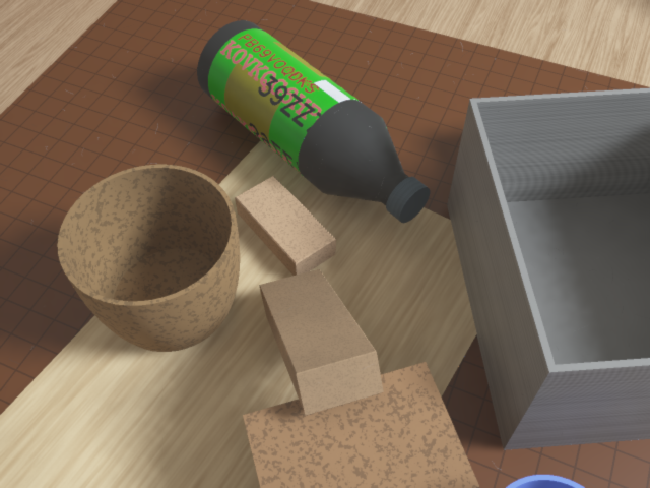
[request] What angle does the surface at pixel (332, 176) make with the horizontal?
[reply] 78°
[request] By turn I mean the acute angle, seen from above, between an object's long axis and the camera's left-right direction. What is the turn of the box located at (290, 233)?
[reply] 52°
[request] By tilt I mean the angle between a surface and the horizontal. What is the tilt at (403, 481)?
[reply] 0°
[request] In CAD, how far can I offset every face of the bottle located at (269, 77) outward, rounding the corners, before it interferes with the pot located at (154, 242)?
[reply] 74 mm
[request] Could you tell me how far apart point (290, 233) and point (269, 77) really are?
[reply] 118 mm
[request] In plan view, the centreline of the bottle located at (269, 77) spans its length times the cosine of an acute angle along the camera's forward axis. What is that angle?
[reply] 41°
